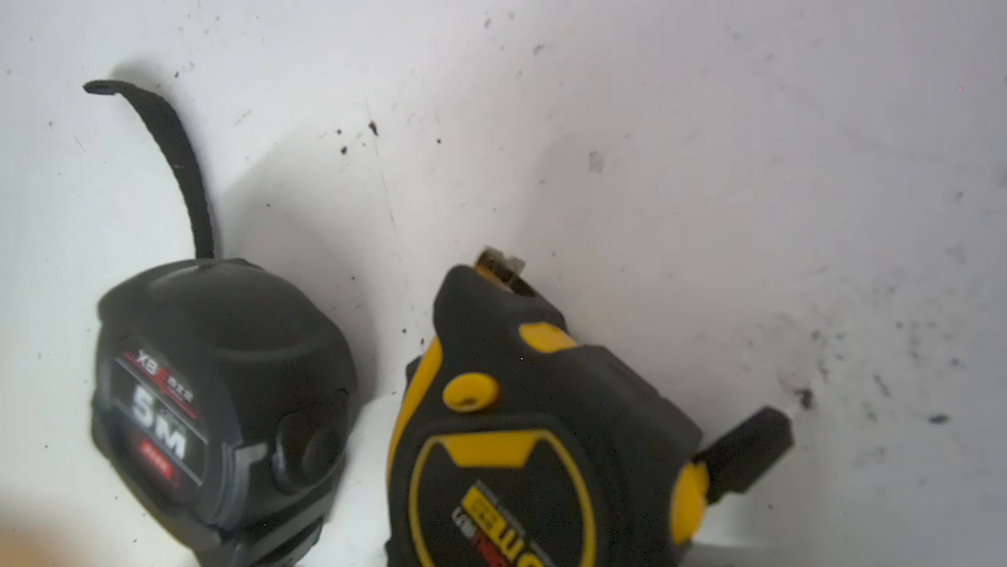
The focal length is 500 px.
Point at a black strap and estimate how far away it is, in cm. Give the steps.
Pixel: (155, 110)
Endpoints: (116, 81), (213, 225)
Size in the image = √((213 - 116)² + (225 - 81)²) = 174 px
True size ≈ 5.8 cm
Distance from the camera = focal length × true size / size in the image = 500 × 5.8 / 174 = 16.7 cm
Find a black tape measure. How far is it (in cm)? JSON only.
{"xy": [223, 391], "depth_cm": 11.0}
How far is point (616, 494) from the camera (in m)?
0.080
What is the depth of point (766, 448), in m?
0.096
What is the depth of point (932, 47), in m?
0.086
